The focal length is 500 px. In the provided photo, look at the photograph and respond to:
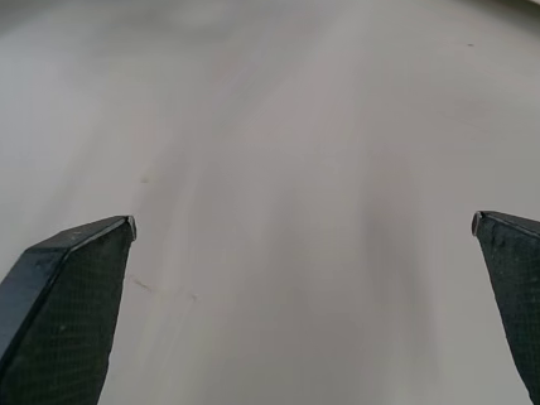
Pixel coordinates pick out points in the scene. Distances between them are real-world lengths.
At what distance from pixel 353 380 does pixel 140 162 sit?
0.405ft

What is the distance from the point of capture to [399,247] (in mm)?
178

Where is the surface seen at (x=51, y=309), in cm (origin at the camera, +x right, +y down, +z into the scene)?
(-2.9, 1.4, 6.7)

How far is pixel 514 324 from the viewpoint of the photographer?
3.40 inches

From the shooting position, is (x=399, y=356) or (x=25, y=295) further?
(x=399, y=356)

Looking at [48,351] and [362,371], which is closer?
[48,351]

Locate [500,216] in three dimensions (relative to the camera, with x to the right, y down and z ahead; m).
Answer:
(0.045, 0.003, 0.096)

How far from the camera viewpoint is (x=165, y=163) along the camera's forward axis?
0.209 metres

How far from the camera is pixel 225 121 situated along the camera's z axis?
0.742 ft

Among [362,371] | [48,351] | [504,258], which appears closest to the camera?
[48,351]

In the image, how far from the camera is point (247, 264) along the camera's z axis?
0.177 metres

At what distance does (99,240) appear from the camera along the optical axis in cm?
8.5

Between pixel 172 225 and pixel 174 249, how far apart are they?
0.036 feet

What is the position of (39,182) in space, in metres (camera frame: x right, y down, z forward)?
(-0.093, -0.008, 0.204)

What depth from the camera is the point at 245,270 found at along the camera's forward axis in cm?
17.6

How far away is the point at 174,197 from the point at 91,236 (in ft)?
0.374

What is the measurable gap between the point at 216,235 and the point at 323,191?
1.79 inches

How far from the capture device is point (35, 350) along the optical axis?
0.063 meters

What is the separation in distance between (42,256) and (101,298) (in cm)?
1.5

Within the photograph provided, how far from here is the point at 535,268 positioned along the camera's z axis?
7.9 centimetres

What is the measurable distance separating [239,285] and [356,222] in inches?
1.98

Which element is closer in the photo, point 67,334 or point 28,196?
point 67,334

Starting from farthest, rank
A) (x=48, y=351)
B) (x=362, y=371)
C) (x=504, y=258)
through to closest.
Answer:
(x=362, y=371) → (x=504, y=258) → (x=48, y=351)
